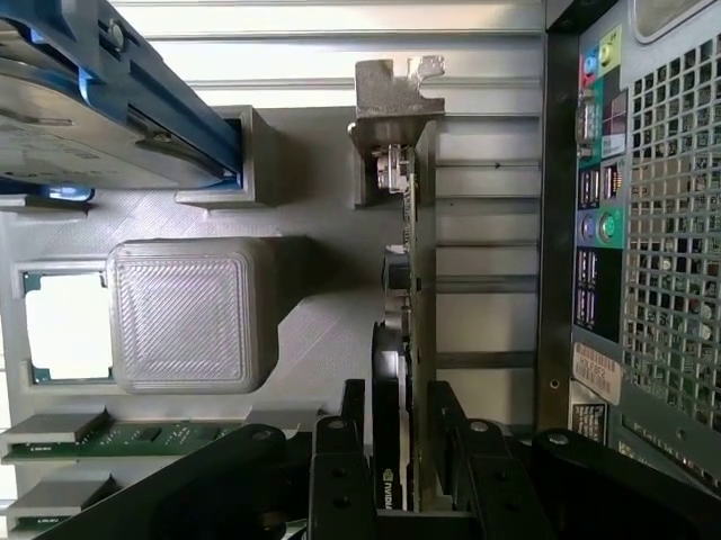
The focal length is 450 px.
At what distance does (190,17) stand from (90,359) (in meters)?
0.17

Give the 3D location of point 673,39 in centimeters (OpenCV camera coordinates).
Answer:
(10.0, -7.5, 14.0)

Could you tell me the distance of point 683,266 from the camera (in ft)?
0.45

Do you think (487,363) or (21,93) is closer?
(21,93)

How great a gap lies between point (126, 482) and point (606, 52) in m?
0.30

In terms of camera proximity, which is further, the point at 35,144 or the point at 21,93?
the point at 35,144

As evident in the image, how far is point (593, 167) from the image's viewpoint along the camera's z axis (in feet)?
0.61

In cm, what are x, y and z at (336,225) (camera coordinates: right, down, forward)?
(-1.1, -2.4, 21.6)

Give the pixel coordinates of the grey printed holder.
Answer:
(258, 163)

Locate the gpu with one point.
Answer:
(421, 259)

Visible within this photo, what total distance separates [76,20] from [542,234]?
18.8 centimetres

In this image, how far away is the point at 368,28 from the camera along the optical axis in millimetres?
216

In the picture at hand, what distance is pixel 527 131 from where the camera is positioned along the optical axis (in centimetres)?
21.9

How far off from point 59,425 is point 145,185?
0.397ft

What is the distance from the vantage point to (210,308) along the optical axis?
0.08 metres

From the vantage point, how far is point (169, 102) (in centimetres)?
11.4

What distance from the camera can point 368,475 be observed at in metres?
0.09

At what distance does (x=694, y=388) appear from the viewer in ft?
0.43

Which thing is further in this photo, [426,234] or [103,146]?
[426,234]
